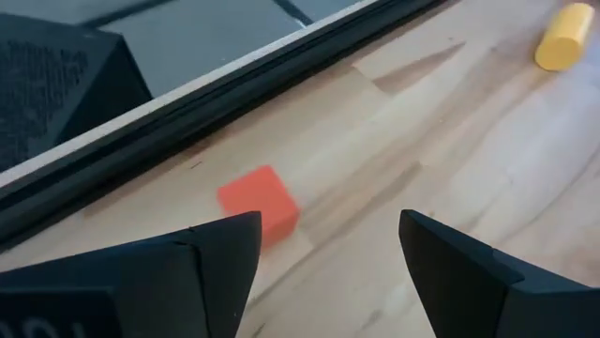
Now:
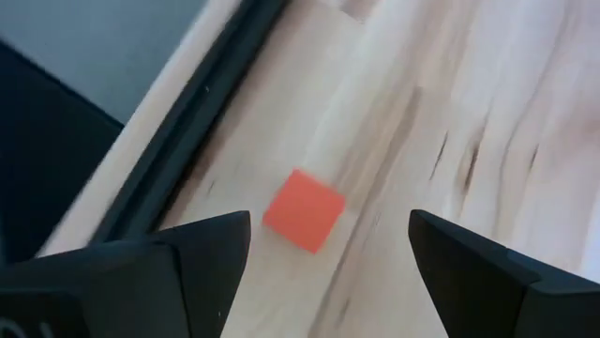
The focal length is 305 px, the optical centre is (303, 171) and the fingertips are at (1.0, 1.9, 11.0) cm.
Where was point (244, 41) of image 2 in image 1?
[283, 67]
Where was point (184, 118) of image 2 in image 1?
[206, 95]
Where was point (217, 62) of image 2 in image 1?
[254, 71]
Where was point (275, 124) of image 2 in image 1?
[278, 139]
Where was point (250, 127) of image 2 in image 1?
[257, 132]
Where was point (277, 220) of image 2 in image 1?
[229, 197]
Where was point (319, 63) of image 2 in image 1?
[338, 110]
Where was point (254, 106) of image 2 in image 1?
[271, 119]
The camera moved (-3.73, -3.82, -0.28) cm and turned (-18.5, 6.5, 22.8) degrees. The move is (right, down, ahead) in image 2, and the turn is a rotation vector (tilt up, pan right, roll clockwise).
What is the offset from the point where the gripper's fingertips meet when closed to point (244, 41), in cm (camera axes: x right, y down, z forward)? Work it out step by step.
Same point in image 1: (283, 67)
Lens distortion: small
Without the rotation = (283, 67) rotated by (18.5, -6.5, -22.8) degrees = (172, -35)
Disparity in y = -35 - 41 = -76 px
Pixels from centre = -35 - 171 = -206 px
Depth = (focal length * move down - pixels from centre * move ahead) / disparity = (305 * (-3.82) - (-206) * (-0.28)) / (-76) = (-1165.1 - 57.68) / (-76) = -1222.78 / (-76) = 16.1 cm
Right of the camera = (x - centre x) * depth / focal length = (244 - 303) * 16.1 / 305 = -3.1 cm
Down from the camera = (y - centre y) * depth / focal length = (41 - 171) * 16.1 / 305 = -6.9 cm
From the fingertips = (right, down, depth) - fingertips = (-3.1, -6.9, 16.1) - (1.0, 1.9, 11.0) = (-4.1, -8.8, 5.1) cm
Between the fingers? no
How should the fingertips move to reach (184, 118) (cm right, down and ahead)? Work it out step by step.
Same point in image 1: (206, 95)
Lens distortion: small
Without the rotation = (206, 95) rotated by (18.5, -6.5, -22.8) degrees = (104, 35)
Disparity in y = 35 - 118 = -83 px
Pixels from centre = 35 - 171 = -136 px
Depth = (focal length * move down - pixels from centre * move ahead) / disparity = (305 * (-3.82) - (-136) * (-0.28)) / (-83) = (-1165.1 - 38.08) / (-83) = -1203.18 / (-83) = 14.5 cm
Right of the camera = (x - centre x) * depth / focal length = (184 - 303) * 14.5 / 305 = -5.7 cm
Down from the camera = (y - centre y) * depth / focal length = (118 - 171) * 14.5 / 305 = -2.5 cm
From the fingertips = (right, down, depth) - fingertips = (-5.7, -2.5, 14.5) - (1.0, 1.9, 11.0) = (-6.7, -4.4, 3.5) cm
Between the fingers? no
